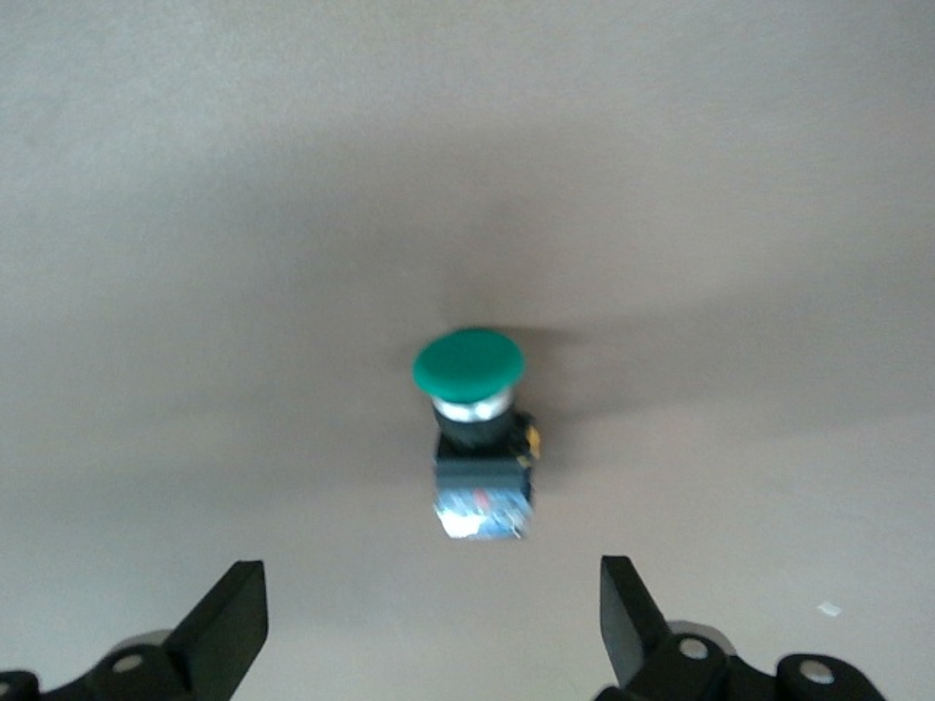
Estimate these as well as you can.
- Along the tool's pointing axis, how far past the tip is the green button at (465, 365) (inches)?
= 1.2
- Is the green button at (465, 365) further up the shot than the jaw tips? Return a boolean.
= True
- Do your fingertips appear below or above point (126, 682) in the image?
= Above
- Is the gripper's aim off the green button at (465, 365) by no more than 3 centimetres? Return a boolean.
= False
